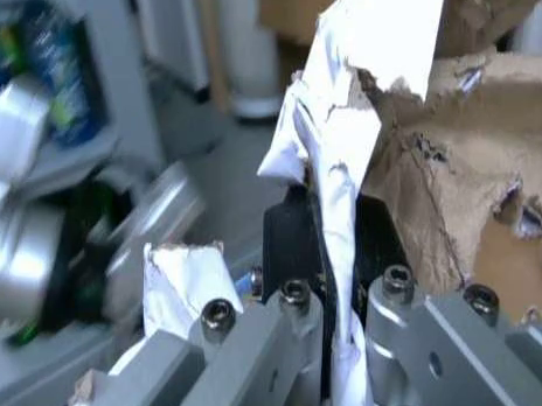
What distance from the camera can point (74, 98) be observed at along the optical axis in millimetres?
679

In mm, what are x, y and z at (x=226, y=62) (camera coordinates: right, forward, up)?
(-192, 1614, 450)

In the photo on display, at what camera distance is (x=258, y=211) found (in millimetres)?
1188

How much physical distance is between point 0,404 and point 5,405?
0.034ft

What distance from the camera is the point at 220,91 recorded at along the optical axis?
5.997 ft

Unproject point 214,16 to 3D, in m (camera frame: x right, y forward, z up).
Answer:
(-0.252, 1.672, 0.620)

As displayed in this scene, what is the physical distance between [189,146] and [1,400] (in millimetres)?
1059

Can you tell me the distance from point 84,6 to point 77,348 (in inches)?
18.57

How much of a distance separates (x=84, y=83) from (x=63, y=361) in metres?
0.393

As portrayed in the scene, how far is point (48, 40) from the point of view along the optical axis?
2.210ft

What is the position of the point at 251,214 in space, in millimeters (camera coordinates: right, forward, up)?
(-60, 1183, -25)

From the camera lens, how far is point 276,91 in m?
1.571

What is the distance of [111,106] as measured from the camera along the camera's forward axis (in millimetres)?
645

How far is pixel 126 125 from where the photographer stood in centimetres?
66.5

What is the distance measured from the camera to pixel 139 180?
0.708 metres

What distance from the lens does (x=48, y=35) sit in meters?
0.672
